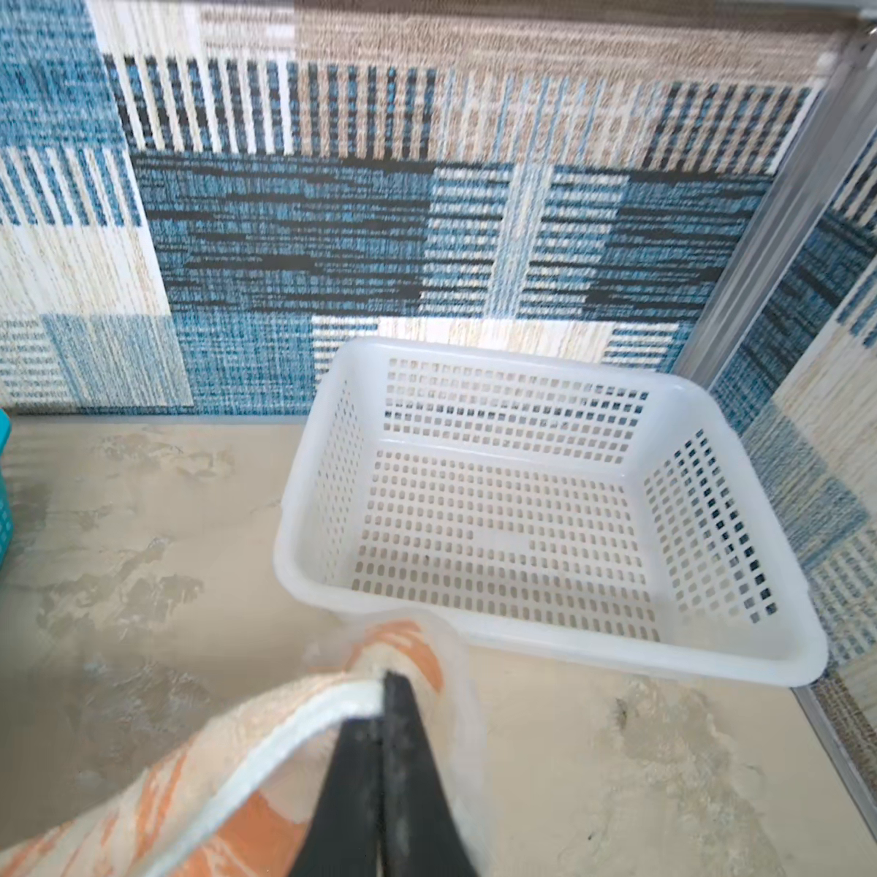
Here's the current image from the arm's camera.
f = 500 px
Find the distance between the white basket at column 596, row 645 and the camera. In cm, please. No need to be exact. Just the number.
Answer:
29
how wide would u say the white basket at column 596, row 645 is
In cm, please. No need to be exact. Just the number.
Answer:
35
